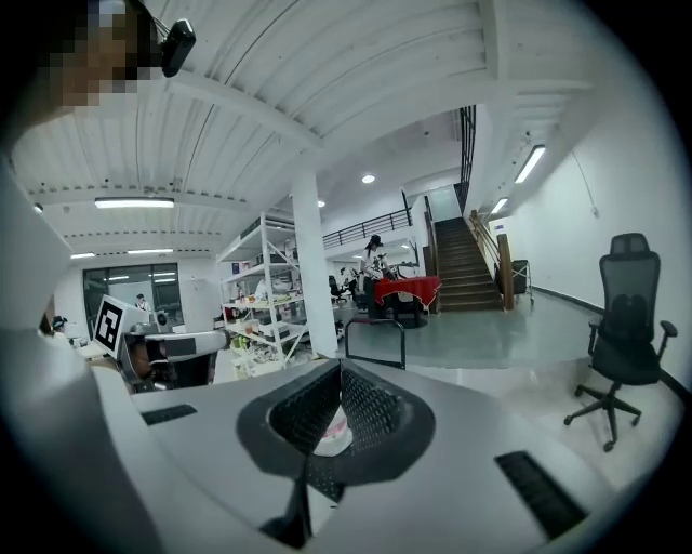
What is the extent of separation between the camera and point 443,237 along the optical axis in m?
4.969

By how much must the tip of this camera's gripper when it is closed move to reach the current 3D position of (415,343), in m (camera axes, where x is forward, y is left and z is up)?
(1.735, -0.917, -0.711)

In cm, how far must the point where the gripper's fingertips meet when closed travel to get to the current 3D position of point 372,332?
259.7

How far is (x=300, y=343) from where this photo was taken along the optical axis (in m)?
2.330

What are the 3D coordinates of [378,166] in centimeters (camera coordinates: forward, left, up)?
(575.2, -151.1, 469.2)

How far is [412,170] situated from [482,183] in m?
4.288

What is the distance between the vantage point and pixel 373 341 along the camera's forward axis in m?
2.176

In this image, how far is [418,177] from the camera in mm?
6504

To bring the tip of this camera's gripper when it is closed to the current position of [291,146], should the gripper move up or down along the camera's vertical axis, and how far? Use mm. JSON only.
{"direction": "up", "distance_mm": 1750}

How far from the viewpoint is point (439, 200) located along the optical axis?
6.935 m

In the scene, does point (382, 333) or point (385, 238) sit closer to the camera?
point (382, 333)

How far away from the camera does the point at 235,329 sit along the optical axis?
8.004 feet

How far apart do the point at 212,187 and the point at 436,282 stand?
3.764 metres

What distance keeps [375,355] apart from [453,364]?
32.56 inches

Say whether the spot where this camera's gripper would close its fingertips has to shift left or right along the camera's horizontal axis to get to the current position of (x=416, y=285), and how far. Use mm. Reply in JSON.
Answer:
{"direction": "right", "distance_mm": 1034}

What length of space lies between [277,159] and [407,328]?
122.81 inches

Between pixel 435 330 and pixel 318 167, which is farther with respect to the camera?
pixel 435 330

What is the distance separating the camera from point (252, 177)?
2.091 metres

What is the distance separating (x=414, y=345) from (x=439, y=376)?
562 mm

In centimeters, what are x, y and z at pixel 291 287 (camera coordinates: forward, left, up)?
(205.8, 65.1, -7.5)

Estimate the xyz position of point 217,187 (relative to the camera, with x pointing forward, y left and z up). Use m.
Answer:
(2.043, 1.993, 1.510)

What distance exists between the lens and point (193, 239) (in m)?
3.582

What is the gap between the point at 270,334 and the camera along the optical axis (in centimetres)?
161.9

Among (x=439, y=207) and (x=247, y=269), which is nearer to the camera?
(x=247, y=269)

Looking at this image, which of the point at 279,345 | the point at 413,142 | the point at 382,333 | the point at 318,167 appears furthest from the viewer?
the point at 413,142

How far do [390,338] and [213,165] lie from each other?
3413 mm

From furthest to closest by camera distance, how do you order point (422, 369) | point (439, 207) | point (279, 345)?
point (439, 207) > point (279, 345) > point (422, 369)
